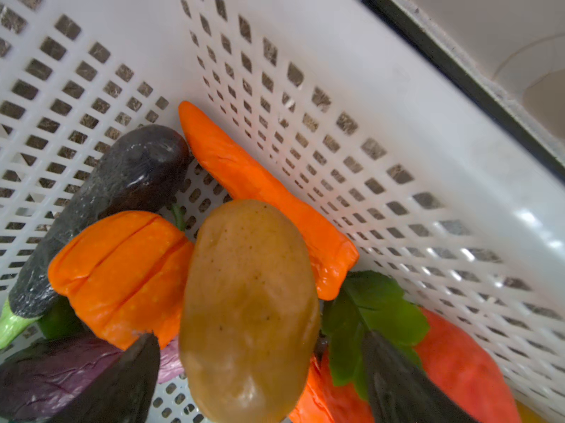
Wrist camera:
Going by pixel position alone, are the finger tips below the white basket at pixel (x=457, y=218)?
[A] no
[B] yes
[B]

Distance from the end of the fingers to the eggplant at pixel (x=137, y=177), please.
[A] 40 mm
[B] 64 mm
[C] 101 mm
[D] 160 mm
[C]

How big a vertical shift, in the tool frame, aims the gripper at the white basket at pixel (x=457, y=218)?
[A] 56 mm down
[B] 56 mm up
[B]

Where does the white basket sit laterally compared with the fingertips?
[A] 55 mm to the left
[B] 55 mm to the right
[B]

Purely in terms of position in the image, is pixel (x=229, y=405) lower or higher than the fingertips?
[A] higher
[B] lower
[B]

